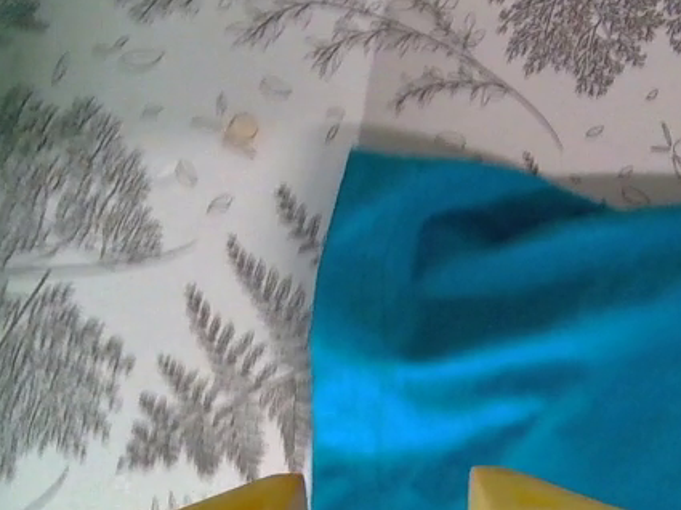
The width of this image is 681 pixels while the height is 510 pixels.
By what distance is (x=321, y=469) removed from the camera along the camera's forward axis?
17.8cm

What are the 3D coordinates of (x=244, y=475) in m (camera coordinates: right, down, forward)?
(-0.028, 0.064, 0.180)

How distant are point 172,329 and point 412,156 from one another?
82mm

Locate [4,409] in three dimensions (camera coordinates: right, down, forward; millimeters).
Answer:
(-92, 42, 174)

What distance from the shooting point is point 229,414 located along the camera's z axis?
17.9 cm

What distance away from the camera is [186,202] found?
175mm

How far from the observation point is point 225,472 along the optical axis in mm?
180

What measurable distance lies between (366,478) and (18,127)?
0.443ft

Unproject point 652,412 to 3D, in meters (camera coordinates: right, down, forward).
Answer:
(0.095, 0.048, 0.181)

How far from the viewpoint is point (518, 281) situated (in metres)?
0.173

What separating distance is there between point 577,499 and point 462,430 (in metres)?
0.101

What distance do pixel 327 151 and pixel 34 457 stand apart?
11.8 centimetres

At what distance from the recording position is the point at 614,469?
0.597ft

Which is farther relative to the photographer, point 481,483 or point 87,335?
point 87,335

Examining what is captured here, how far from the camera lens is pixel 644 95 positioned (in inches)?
7.20

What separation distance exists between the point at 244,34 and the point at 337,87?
29 millimetres

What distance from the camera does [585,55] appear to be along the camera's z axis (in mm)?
181

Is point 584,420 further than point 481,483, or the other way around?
point 584,420

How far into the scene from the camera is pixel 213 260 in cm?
17.6

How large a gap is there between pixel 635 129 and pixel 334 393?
0.390 feet

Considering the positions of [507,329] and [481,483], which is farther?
[507,329]
